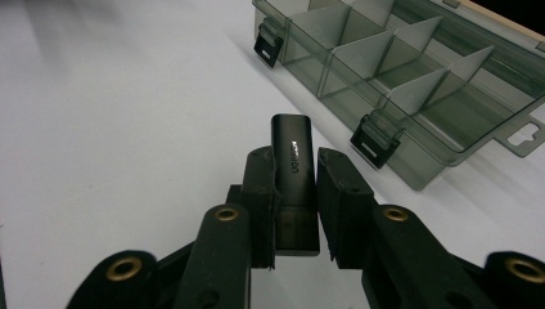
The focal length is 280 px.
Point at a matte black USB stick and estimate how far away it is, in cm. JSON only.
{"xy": [296, 224], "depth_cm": 8.3}
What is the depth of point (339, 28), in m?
0.243
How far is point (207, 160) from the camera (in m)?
0.171
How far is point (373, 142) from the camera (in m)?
0.172
